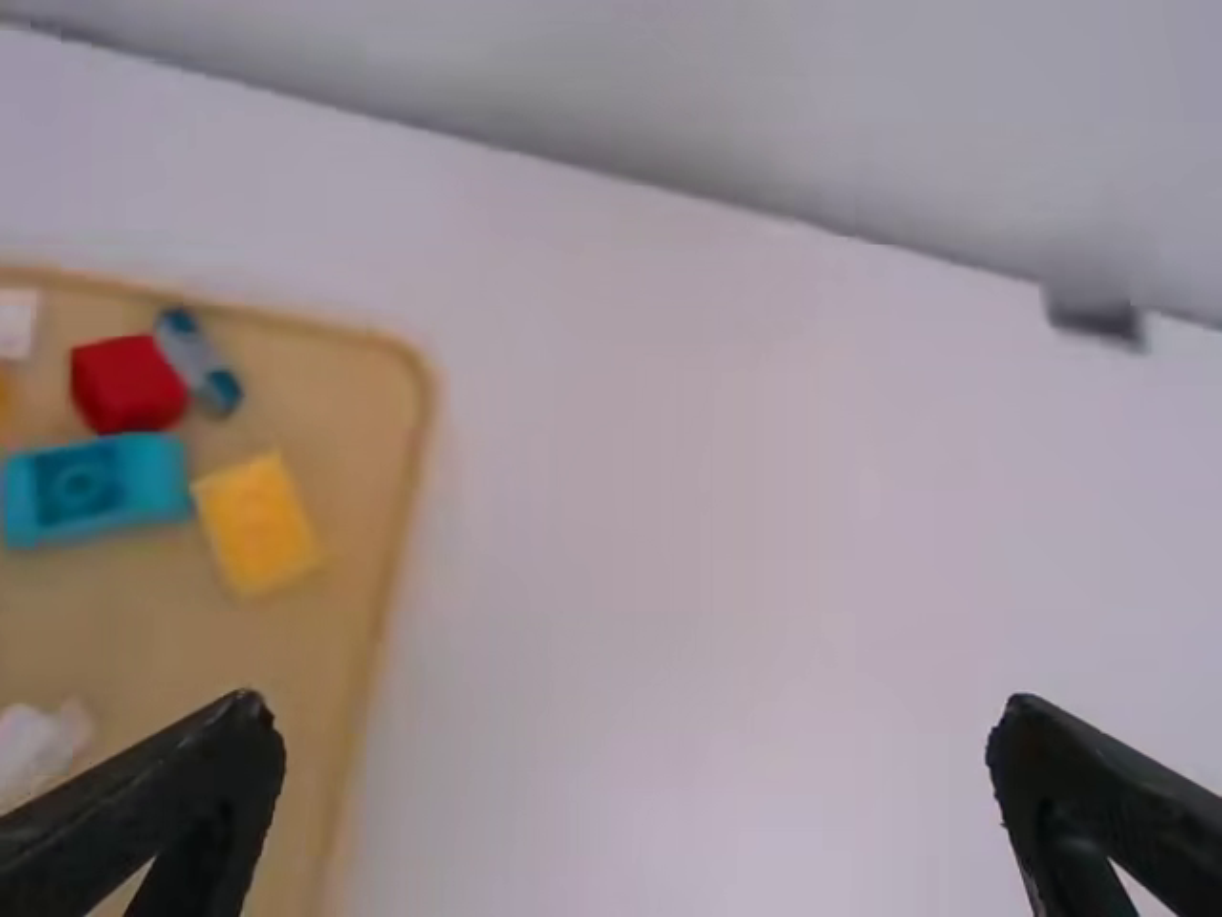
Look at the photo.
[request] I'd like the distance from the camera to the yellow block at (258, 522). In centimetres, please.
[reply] The yellow block at (258, 522) sits about 27.8 centimetres away.
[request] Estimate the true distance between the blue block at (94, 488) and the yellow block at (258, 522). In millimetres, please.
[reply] Estimated: 60 millimetres.
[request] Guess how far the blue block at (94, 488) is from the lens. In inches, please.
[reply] The blue block at (94, 488) sits about 10.7 inches away.
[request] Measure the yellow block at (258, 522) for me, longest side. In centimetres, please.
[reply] It's 5.2 centimetres long.
